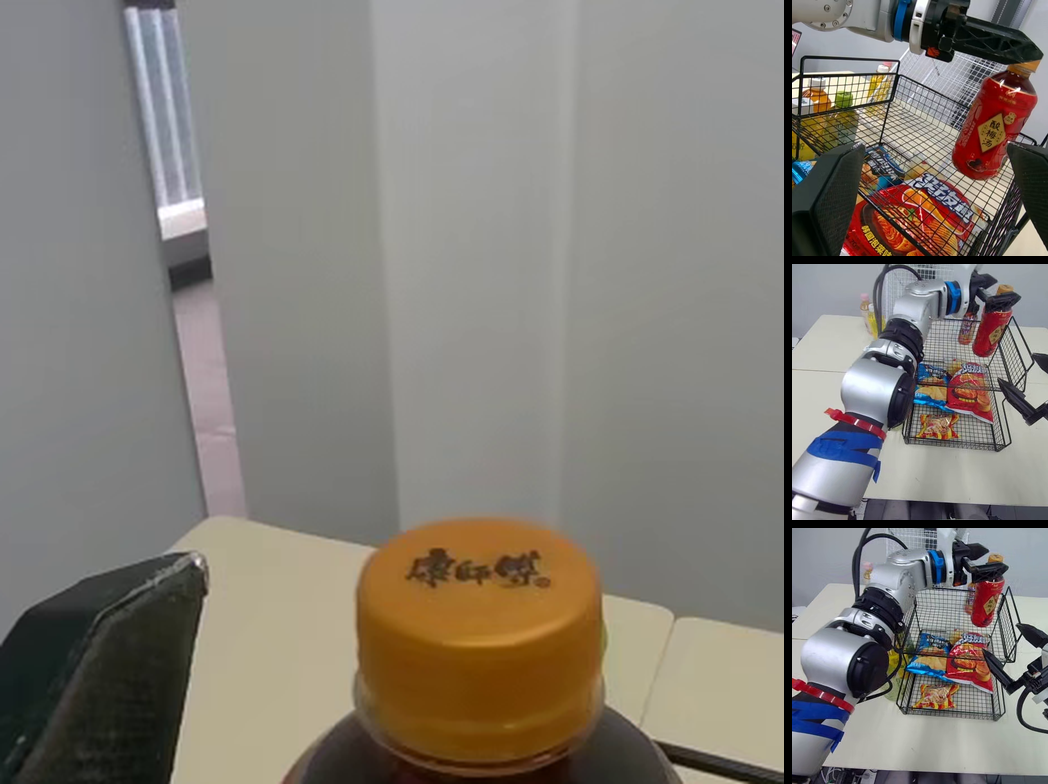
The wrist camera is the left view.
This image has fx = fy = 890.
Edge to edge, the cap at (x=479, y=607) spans 2.4 centimeters.
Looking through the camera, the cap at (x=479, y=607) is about 8.1 centimeters away.
